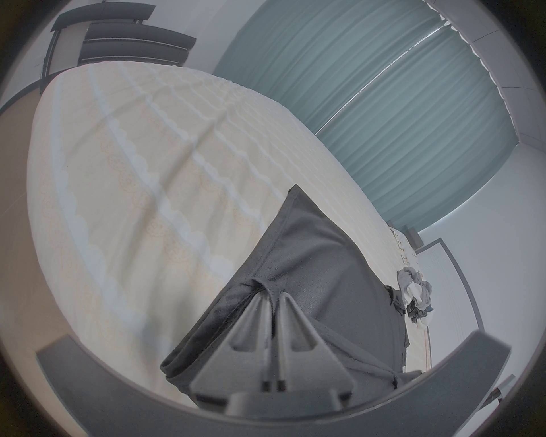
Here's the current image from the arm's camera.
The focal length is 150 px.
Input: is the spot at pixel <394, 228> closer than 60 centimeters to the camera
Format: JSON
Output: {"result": false}
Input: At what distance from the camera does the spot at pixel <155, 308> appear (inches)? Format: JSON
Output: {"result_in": 2.9}
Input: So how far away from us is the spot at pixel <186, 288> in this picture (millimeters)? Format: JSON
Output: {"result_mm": 95}
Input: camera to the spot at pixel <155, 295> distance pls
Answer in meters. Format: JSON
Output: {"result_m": 0.078}
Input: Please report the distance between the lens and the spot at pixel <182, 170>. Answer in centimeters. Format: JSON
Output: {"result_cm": 14.4}
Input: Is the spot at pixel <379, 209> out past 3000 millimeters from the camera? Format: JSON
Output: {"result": false}
